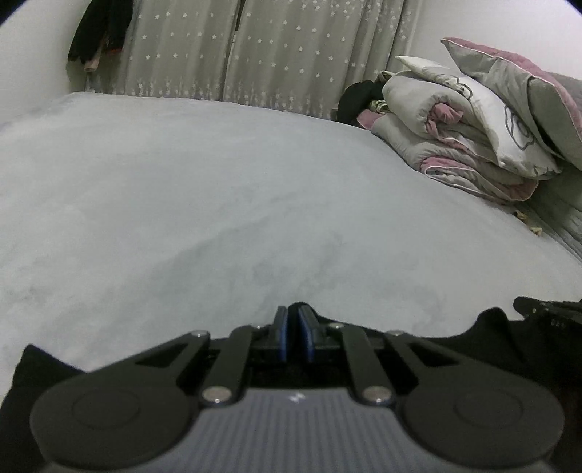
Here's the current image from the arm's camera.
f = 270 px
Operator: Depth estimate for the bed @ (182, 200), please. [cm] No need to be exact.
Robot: 24
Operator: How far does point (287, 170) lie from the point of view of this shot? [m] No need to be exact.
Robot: 0.38
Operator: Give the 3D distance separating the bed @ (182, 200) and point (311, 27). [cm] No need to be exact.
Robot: 211
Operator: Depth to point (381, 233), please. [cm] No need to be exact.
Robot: 28
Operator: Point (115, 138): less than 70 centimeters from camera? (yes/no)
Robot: yes
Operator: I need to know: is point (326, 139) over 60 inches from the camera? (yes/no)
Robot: no
